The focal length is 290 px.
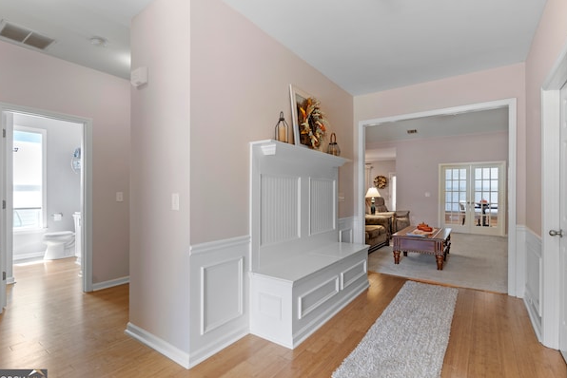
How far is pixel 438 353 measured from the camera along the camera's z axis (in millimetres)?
2109

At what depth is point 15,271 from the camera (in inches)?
172

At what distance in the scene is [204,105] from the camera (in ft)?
7.00

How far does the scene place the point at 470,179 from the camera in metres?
7.79

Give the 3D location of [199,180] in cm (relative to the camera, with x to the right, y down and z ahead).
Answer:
(-60, -6, 209)

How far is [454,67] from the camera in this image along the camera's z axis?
3.46m

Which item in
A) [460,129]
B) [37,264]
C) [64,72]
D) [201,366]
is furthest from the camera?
[460,129]

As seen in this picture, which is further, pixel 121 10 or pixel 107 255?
pixel 107 255

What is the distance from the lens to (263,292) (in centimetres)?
242

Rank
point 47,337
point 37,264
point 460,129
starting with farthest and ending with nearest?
point 460,129
point 37,264
point 47,337

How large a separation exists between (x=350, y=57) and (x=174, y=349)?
10.7 feet

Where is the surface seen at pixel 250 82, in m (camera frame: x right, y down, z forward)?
(-0.29, -0.95, 2.57)

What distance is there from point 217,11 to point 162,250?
1.89 m

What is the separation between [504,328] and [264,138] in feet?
8.98

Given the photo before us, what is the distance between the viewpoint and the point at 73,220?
5676mm

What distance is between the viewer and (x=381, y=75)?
372cm

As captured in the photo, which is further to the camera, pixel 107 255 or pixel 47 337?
pixel 107 255

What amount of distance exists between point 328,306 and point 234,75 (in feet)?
7.40

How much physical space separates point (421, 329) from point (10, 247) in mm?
4640

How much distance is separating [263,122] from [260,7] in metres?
0.94

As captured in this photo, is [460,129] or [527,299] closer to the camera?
[527,299]

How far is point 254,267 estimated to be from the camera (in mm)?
2541

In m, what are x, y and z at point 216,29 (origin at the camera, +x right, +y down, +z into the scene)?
(-0.52, -1.23, 2.25)
